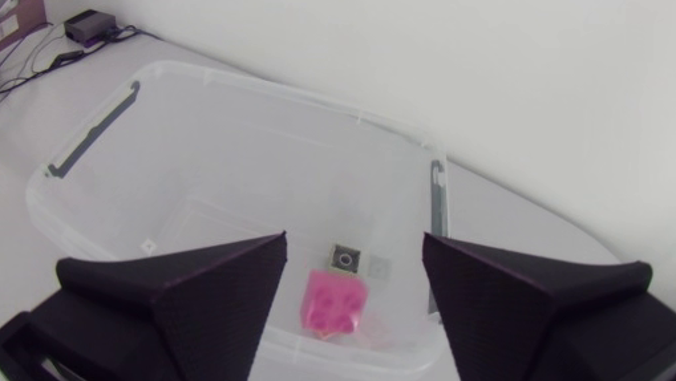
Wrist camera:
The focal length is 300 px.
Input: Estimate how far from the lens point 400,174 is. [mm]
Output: 258 mm
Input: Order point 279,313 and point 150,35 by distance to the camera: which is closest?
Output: point 279,313
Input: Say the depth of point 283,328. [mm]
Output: 279 mm
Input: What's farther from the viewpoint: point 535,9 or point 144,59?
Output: point 144,59
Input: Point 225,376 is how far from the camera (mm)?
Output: 66 mm
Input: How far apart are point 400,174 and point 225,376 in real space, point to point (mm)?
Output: 220 mm
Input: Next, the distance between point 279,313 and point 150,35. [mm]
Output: 766 mm
